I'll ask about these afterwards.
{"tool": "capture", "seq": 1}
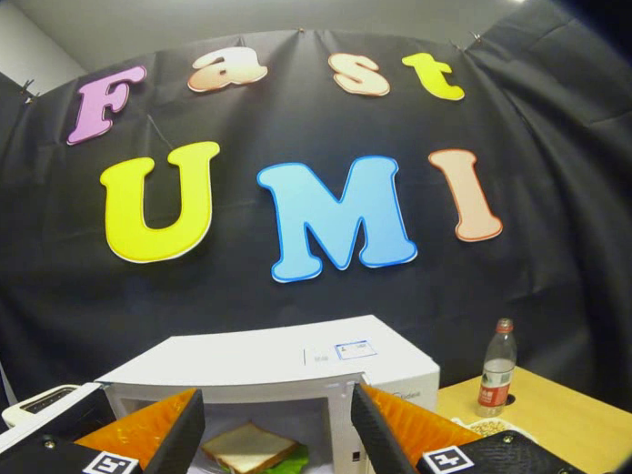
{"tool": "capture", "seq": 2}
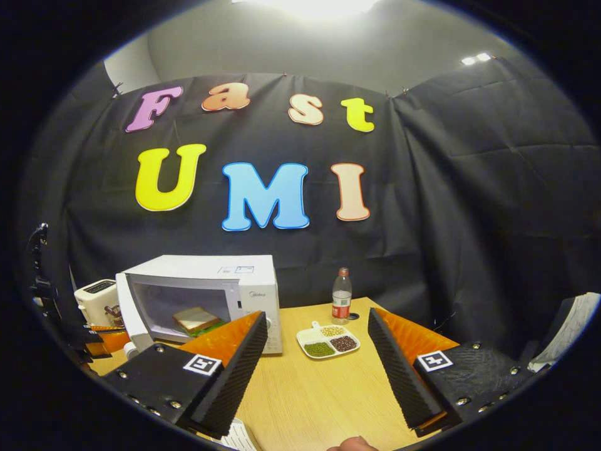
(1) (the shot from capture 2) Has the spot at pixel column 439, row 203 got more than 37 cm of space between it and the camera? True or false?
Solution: True.
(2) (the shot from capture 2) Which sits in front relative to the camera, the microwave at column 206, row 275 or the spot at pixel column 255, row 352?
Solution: spot at pixel column 255, row 352
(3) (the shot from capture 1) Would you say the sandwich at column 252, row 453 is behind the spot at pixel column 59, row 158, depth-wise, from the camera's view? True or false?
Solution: False.
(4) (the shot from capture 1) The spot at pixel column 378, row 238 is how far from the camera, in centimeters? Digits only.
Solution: 66.0
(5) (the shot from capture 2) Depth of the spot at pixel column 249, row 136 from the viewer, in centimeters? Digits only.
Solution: 76.0
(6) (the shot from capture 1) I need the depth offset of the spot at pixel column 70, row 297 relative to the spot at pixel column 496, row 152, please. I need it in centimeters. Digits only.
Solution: -24.2
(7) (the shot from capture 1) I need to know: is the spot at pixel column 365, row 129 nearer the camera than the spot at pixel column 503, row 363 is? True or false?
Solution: False.
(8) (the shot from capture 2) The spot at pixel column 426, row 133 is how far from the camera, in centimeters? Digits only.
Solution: 75.9
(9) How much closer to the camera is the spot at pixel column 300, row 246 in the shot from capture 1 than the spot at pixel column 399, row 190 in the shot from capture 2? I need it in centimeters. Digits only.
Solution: 25.0
